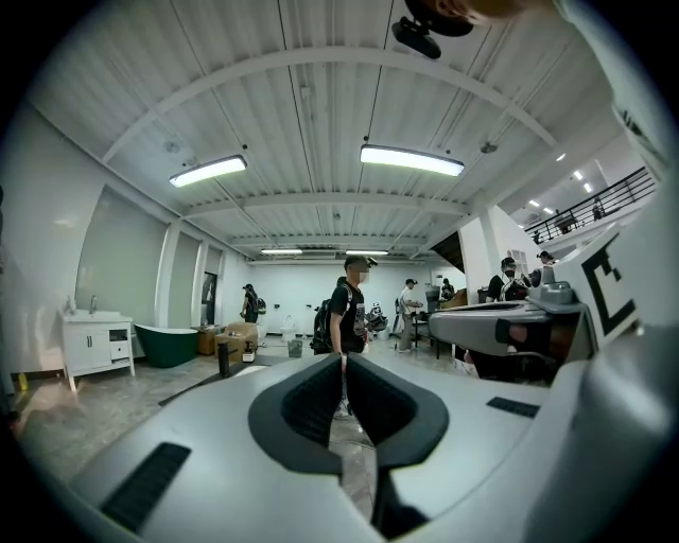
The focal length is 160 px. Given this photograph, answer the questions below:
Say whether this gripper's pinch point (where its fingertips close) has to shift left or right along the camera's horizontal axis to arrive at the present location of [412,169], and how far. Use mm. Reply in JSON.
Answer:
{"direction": "right", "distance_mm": 932}

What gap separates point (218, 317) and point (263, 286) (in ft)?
5.494

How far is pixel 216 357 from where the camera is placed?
7.920ft

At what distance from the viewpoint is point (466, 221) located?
256.3 centimetres

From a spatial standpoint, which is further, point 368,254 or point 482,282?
point 368,254

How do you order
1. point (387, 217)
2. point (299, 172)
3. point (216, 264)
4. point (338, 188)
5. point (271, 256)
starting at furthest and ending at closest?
point (271, 256) → point (216, 264) → point (387, 217) → point (338, 188) → point (299, 172)

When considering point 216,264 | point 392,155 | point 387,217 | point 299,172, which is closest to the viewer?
point 392,155

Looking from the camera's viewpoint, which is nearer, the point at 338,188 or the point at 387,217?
the point at 338,188

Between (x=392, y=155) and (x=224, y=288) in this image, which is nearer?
(x=392, y=155)

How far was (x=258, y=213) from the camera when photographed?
2.912 metres

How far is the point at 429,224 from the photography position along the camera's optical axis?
10.856 ft

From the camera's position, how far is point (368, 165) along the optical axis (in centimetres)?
185.1

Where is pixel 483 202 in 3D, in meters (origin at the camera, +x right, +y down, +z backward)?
(2.285, -1.190, -1.972)

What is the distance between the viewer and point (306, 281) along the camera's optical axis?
4941 millimetres

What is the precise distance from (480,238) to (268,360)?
3598 mm

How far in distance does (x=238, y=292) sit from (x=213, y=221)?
2438 millimetres

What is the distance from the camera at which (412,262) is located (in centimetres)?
486.0

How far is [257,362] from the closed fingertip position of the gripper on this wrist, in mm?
1139

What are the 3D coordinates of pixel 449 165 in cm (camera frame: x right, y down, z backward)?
(114.9, -117.8, -134.0)

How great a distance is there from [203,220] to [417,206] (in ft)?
14.348

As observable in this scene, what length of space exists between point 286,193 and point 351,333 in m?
2.338

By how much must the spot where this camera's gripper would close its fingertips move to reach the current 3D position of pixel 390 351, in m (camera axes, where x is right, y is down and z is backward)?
(1.118, 1.731, -3.331)

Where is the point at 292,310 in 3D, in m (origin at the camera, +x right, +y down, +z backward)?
(-1.587, 1.116, -4.882)

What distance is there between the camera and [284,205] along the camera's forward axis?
2.368 m

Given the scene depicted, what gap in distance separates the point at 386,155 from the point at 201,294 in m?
4.460

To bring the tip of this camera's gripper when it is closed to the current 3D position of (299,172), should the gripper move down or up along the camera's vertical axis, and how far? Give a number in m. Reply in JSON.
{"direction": "up", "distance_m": 1.463}

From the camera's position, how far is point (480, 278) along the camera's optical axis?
2.487 m
